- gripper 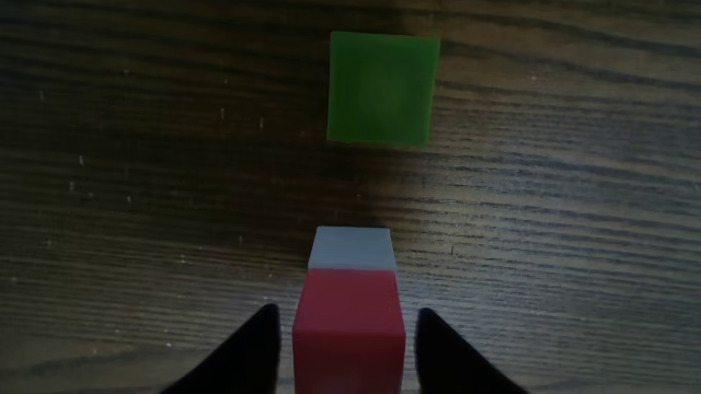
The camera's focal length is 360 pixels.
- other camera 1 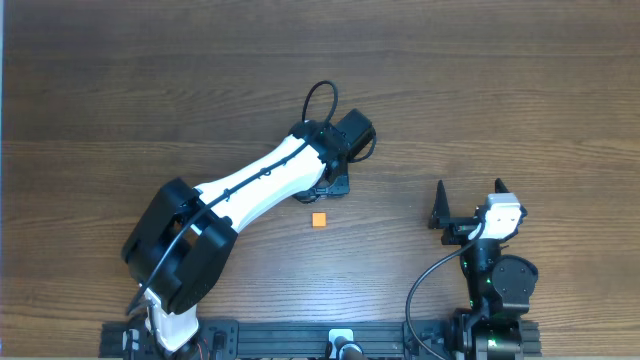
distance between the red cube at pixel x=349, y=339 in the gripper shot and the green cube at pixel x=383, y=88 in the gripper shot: 0.06 metres
